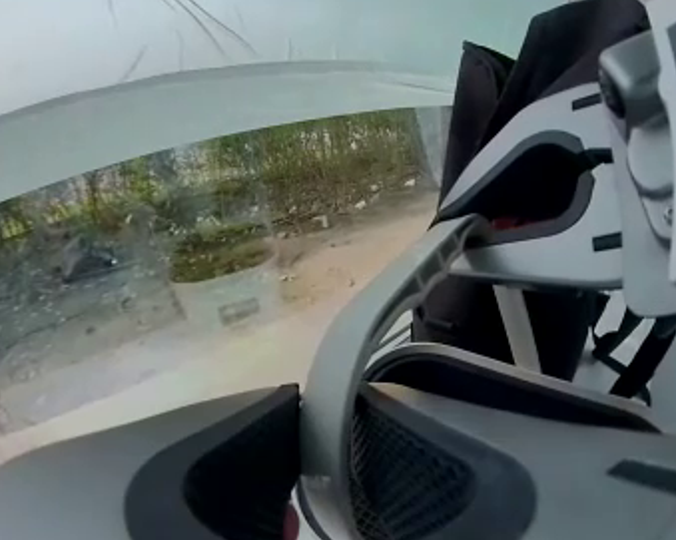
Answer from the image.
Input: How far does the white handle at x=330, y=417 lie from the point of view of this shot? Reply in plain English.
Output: Relative to the camera, the white handle at x=330, y=417 sits at a depth of 9.0cm.
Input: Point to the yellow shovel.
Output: There isn't a yellow shovel in this view.
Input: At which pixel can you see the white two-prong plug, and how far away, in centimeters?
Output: I don't see a white two-prong plug.
